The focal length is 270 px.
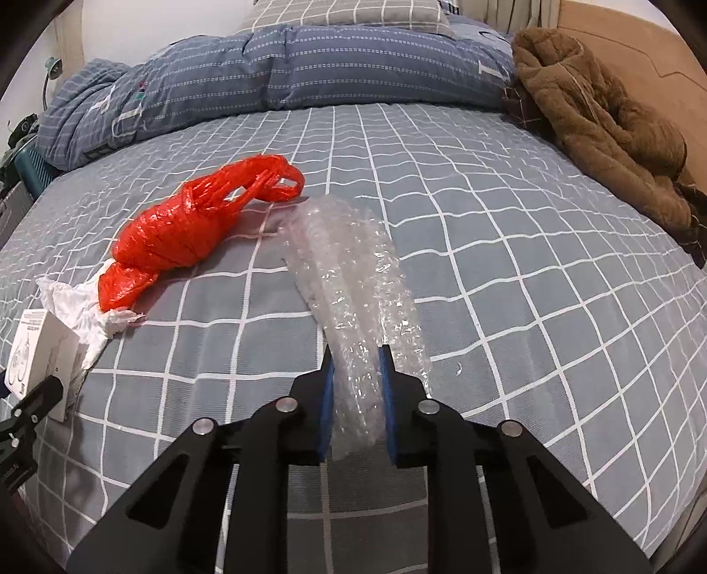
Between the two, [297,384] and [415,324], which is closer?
[297,384]

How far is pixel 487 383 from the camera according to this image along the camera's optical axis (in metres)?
0.133

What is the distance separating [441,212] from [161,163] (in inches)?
18.55

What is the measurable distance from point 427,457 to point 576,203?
1.180 ft

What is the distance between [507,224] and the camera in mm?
211

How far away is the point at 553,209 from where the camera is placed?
0.769ft

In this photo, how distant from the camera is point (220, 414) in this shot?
0.385ft

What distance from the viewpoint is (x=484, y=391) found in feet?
0.426

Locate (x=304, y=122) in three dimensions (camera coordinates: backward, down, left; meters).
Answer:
(-0.440, -0.313, 0.105)

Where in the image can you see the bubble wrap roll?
(353,273)

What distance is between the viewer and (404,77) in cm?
47.2

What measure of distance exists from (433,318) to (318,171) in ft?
0.685

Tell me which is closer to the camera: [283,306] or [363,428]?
[363,428]

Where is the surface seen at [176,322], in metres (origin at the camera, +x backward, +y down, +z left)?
(-0.149, 0.023, 0.121)

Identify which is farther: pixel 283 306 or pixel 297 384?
pixel 283 306

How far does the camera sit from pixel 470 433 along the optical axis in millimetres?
63

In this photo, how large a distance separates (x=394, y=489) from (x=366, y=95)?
665mm

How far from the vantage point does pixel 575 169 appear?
0.359 m
